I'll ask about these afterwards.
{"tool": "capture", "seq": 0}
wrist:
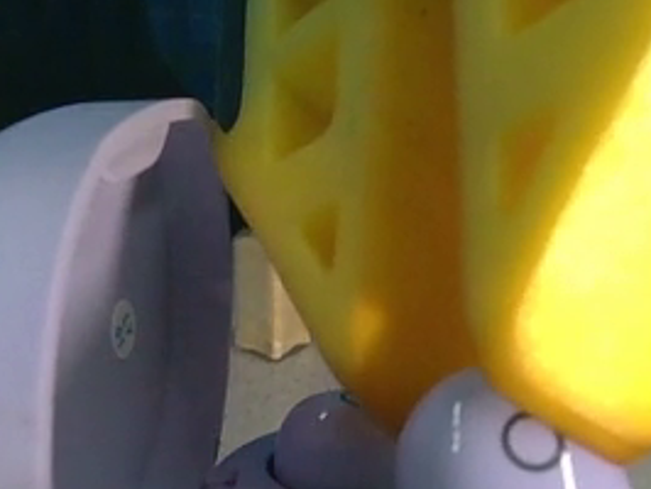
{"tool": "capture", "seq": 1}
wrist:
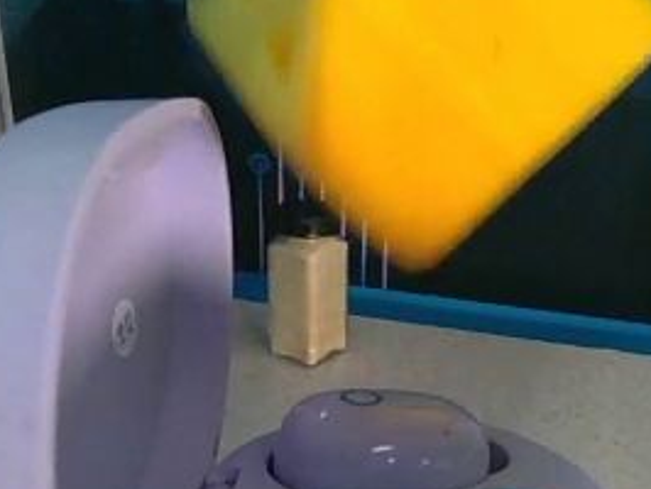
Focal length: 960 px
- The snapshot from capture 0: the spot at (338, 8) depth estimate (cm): 8.1
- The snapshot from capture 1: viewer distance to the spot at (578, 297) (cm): 74.4
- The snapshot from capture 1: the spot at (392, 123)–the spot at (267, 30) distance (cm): 1.5
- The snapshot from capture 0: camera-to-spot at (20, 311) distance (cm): 6.4
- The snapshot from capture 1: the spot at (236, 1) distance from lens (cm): 9.2
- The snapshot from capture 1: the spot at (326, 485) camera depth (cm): 7.9
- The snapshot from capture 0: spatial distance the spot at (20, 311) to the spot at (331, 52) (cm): 3.3
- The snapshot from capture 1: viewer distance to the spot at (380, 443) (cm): 7.9
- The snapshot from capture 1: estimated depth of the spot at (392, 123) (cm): 7.8
